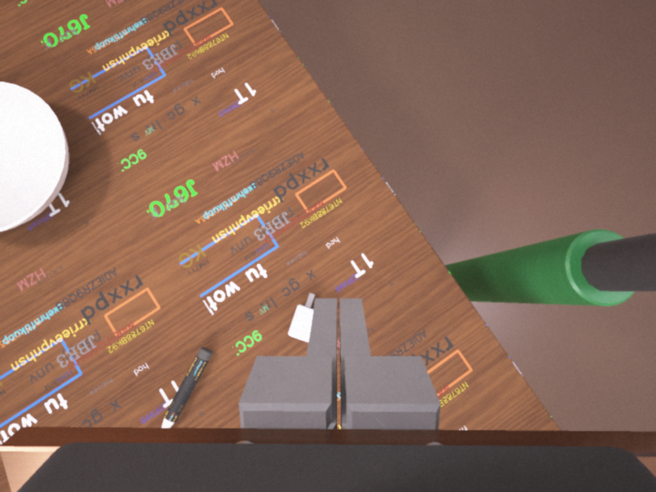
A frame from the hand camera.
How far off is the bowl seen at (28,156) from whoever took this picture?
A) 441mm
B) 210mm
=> A
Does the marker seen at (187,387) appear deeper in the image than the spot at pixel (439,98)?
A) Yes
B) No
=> B
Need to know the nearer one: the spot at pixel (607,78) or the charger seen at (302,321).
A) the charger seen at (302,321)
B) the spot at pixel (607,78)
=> A
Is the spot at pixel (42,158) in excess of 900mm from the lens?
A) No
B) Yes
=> A
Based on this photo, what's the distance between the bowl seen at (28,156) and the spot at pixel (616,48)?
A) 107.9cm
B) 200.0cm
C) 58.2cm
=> B
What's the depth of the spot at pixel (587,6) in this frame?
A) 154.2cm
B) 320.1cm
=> A
